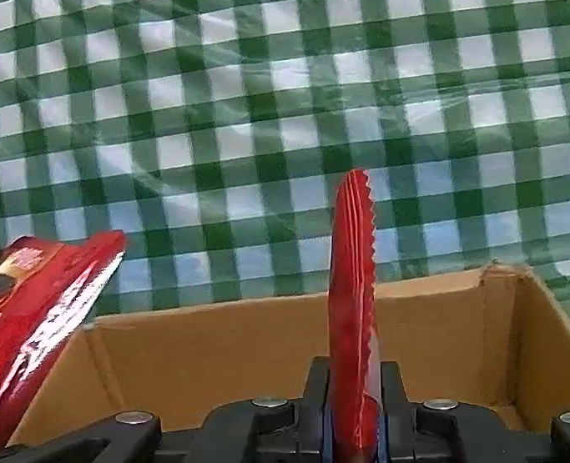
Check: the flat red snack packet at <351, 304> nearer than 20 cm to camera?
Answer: yes
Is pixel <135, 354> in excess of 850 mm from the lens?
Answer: no
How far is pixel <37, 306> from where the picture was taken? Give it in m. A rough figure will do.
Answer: 0.17
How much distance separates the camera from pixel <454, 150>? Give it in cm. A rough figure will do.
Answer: 56
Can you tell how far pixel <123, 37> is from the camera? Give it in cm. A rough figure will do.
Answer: 58
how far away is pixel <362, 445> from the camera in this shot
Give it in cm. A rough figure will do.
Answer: 10
